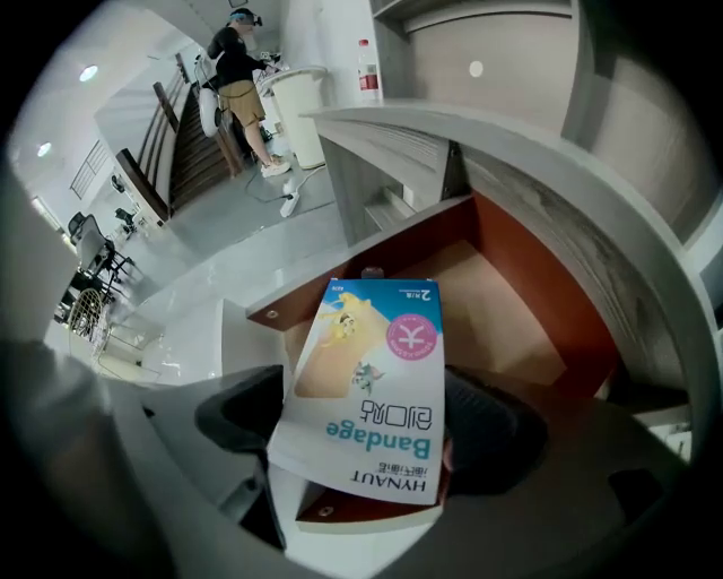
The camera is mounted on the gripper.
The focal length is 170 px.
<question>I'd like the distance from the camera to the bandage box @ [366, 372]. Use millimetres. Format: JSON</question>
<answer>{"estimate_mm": 81}</answer>
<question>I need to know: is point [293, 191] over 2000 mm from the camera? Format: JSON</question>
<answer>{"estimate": false}</answer>
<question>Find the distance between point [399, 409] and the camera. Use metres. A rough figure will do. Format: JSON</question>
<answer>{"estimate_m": 0.07}</answer>
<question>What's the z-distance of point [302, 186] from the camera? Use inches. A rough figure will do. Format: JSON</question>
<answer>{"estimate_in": 38}</answer>
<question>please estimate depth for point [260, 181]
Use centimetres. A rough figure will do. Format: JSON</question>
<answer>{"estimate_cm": 122}</answer>
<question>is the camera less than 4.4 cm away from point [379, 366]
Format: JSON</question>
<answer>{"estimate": false}</answer>
